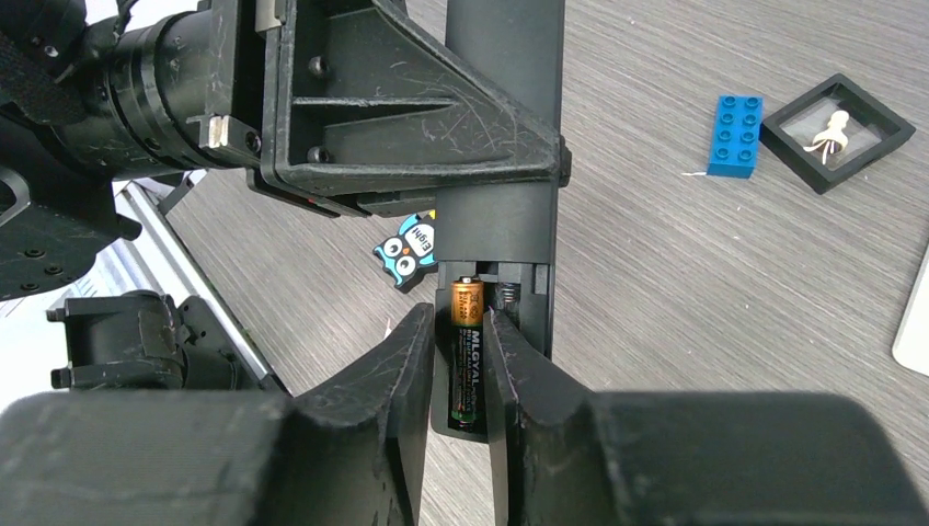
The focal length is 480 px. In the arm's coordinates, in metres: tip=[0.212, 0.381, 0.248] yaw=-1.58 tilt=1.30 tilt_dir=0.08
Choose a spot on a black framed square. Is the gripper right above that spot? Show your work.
Black framed square: pixel (875, 130)
Where the gripper would land: (457, 318)
Offset right in the picture ≈ 0.254 m
Offset up in the picture ≈ 0.187 m
Picture right, in the arm's axes = (cos(yaw), sin(yaw)) = (cos(-1.58), sin(-1.58)) = (-0.009, -1.000)
Picture up, in the arm's axes = (-sin(yaw), cos(yaw)) = (1.000, -0.009)
Move = offset right × picture right + offset up × picture up = 0.254 × (-0.009, -1.000) + 0.187 × (1.000, -0.009) = (0.185, -0.256) m
New position = tip + move = (0.212, 0.381) + (0.185, -0.256) = (0.397, 0.125) m
Distance to move = √(0.185² + (-0.256)²) = 0.316 m
Lined up (within 0.02 m)? 0.316 ≥ 0.02, so no
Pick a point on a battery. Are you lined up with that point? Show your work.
Battery: pixel (469, 285)
Where the gripper would land: (457, 318)
Offset right in the picture ≈ 0.008 m
Offset up in the picture ≈ 0.006 m
Picture right, in the arm's axes = (cos(yaw), sin(yaw)) = (cos(-1.58), sin(-1.58)) = (-0.009, -1.000)
Picture up, in the arm's axes = (-sin(yaw), cos(yaw)) = (1.000, -0.009)
Move = offset right × picture right + offset up × picture up = 0.008 × (-0.009, -1.000) + 0.006 × (1.000, -0.009) = (0.006, -0.008) m
New position = tip + move = (0.212, 0.381) + (0.006, -0.008) = (0.218, 0.373) m
Distance to move = √(0.006² + (-0.008)²) = 0.010 m
Lined up (within 0.02 m)? 0.010 < 0.02, so yes
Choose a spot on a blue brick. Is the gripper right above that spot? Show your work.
Blue brick: pixel (733, 152)
Where the gripper would land: (457, 318)
Offset right in the picture ≈ 0.153 m
Offset up in the picture ≈ 0.179 m
Picture right, in the arm's axes = (cos(yaw), sin(yaw)) = (cos(-1.58), sin(-1.58)) = (-0.009, -1.000)
Picture up, in the arm's axes = (-sin(yaw), cos(yaw)) = (1.000, -0.009)
Move = offset right × picture right + offset up × picture up = 0.153 × (-0.009, -1.000) + 0.179 × (1.000, -0.009) = (0.178, -0.155) m
New position = tip + move = (0.212, 0.381) + (0.178, -0.155) = (0.390, 0.226) m
Distance to move = √(0.178² + (-0.155)²) = 0.236 m
Lined up (within 0.02 m)? 0.236 ≥ 0.02, so no
